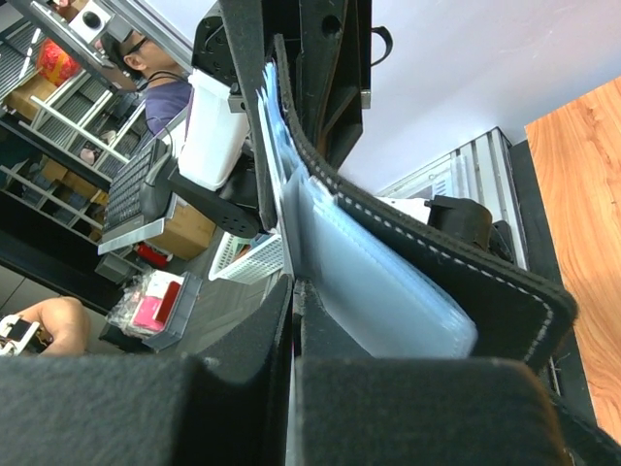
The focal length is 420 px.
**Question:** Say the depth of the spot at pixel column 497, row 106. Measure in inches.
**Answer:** about 26.3 inches

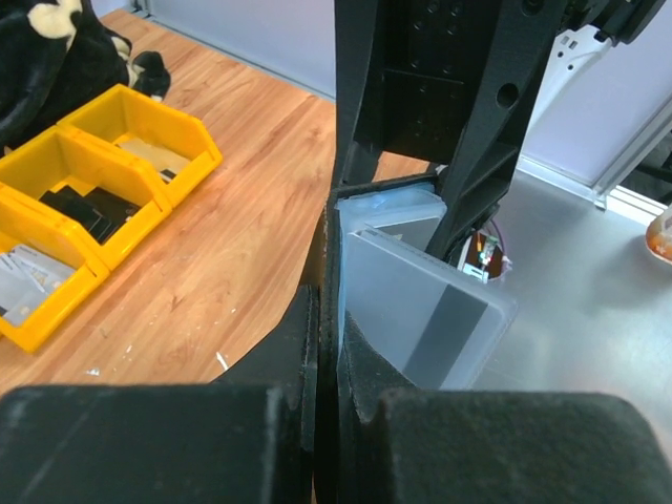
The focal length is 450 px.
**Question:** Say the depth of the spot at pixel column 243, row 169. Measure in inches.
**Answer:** about 28.0 inches

